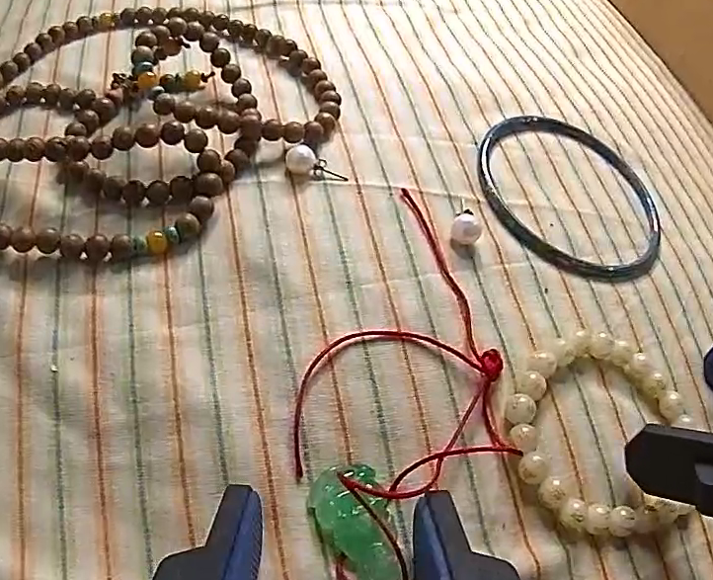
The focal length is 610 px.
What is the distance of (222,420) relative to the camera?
13.0 cm

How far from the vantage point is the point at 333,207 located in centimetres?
16.9

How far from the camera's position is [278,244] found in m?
0.159

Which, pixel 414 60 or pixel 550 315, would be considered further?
pixel 414 60

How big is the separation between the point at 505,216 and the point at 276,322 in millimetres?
80

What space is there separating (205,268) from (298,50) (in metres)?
0.096

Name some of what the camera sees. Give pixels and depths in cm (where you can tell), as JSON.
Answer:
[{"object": "brown bead necklace", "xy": [131, 152]}, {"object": "red cord", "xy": [492, 363]}, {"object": "green pendant", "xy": [354, 535], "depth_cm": 12.2}, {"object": "dark bangle", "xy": [485, 163]}, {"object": "bracelet", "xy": [527, 441]}]

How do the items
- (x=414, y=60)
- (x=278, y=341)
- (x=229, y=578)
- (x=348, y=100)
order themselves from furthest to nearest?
(x=414, y=60) > (x=348, y=100) > (x=278, y=341) > (x=229, y=578)

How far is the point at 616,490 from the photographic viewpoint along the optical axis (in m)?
0.140

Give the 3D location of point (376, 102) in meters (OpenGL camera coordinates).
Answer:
(0.007, 0.064, -0.201)

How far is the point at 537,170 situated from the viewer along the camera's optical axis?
0.201 m

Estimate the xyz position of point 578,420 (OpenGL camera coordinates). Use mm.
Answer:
(58, -33, -149)

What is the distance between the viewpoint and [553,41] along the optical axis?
265 mm

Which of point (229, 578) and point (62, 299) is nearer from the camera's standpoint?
point (229, 578)

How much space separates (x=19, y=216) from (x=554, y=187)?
16.7 centimetres

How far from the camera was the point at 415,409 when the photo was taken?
14.1 cm

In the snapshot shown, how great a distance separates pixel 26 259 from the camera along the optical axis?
140 millimetres

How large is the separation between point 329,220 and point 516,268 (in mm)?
55
